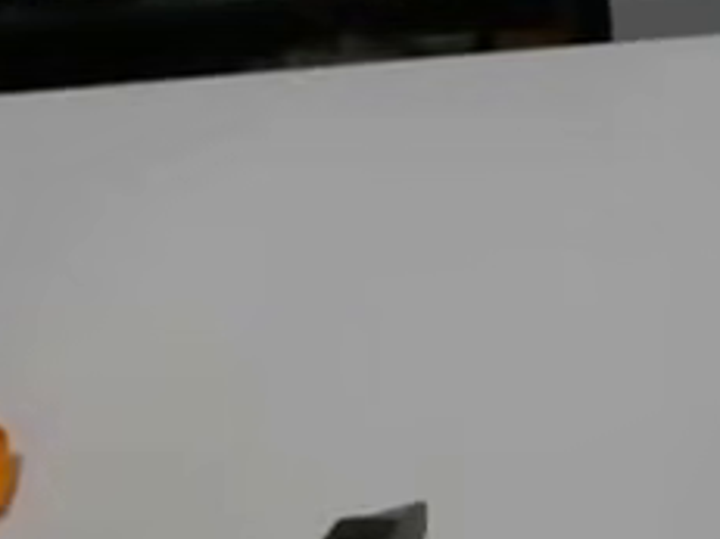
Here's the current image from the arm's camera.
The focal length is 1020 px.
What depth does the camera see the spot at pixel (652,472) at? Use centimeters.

34.6 centimeters, roughly.

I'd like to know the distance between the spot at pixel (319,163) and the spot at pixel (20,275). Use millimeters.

Approximately 168 millimeters.

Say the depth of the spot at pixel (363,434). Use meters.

0.407 meters, roughly.

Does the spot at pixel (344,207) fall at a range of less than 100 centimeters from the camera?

Yes

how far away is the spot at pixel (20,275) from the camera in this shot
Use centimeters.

About 59.0 centimeters.

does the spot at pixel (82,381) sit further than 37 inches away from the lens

No

